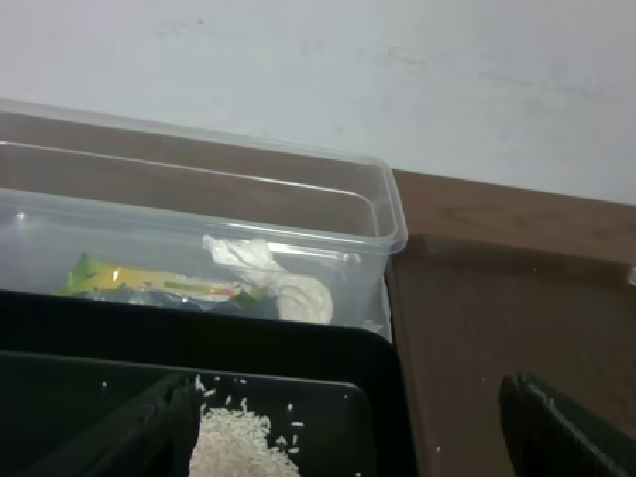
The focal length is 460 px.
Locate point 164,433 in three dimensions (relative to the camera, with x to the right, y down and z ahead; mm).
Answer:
(-26, 34, 81)

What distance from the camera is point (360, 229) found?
0.384m

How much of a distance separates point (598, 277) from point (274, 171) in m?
0.341

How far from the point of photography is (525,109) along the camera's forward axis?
565 millimetres

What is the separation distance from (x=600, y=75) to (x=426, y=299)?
39.6 centimetres

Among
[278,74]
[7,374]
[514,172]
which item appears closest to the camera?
[7,374]

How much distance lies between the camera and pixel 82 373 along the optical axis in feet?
0.917

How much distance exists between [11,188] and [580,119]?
62.9 cm

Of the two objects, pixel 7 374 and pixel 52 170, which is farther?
pixel 52 170

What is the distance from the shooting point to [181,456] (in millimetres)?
89

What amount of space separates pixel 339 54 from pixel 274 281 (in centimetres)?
35.6

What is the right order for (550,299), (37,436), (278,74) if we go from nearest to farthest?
1. (37,436)
2. (550,299)
3. (278,74)

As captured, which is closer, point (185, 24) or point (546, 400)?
point (546, 400)

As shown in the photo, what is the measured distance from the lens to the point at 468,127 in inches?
22.84

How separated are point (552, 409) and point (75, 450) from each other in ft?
0.233

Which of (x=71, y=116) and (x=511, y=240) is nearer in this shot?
(x=71, y=116)

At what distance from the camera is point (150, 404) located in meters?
0.078

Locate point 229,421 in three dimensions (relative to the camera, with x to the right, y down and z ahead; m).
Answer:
(-0.050, 0.103, 0.262)

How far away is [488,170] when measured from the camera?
61.1 centimetres

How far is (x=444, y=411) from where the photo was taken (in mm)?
290

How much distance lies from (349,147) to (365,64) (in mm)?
106

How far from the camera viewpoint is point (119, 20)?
1.722ft

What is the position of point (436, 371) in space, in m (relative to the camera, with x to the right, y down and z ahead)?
(0.083, 0.093, 0.317)
